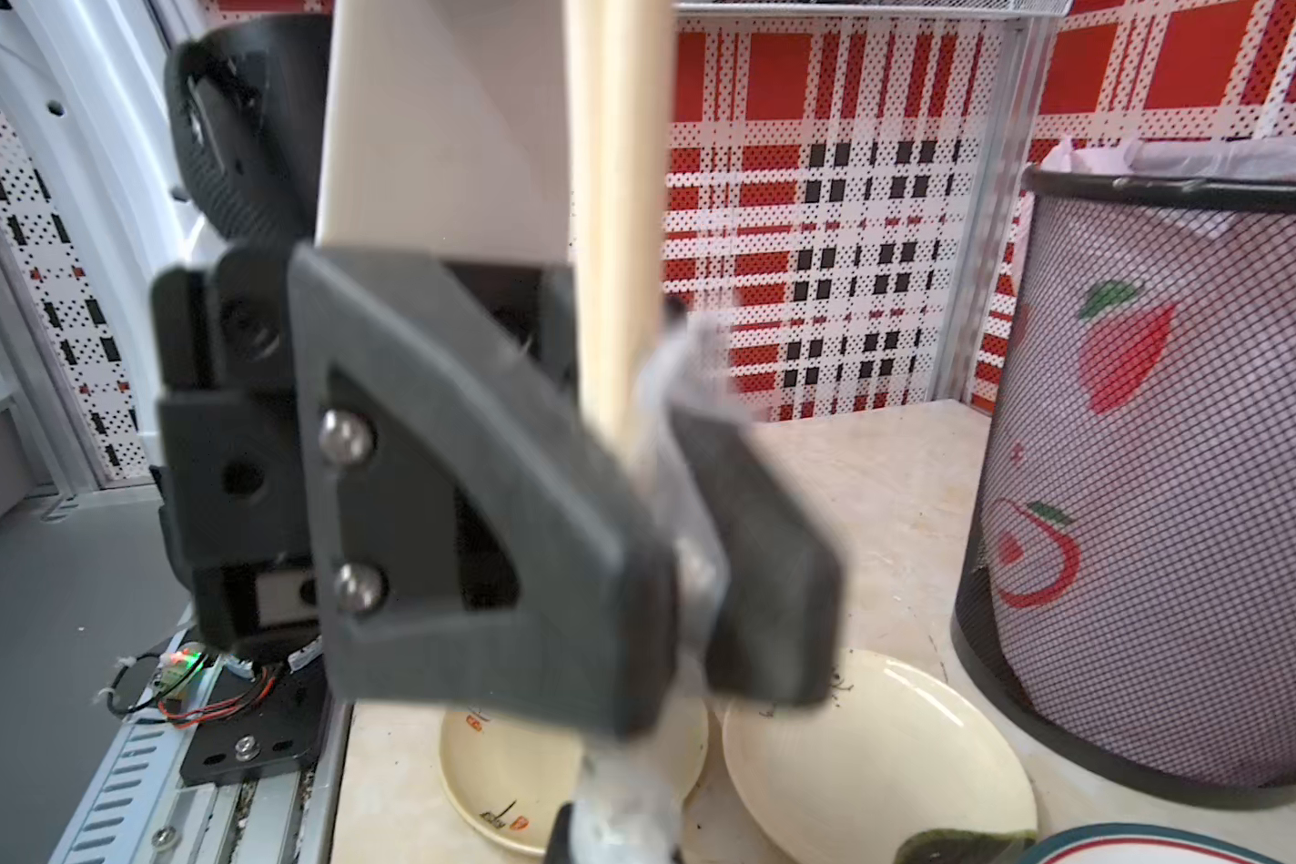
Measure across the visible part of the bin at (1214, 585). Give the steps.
True span ≈ 28.2 cm
Opposite edges: (1204, 804), (1231, 181)
Span in pixels = √((1231 − 1204)² + (804 − 181)²) = 624 px
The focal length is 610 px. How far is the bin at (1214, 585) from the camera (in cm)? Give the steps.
Distance = focal length × true span / span in pixels = 610 × 28.2 / 624 = 27.6 cm
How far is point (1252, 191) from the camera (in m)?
0.207
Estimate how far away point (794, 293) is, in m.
0.738
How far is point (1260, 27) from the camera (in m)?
0.493
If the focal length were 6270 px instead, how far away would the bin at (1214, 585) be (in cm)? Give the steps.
Distance = focal length × true span / span in pixels = 6270 × 28.2 / 624 = 283.4 cm
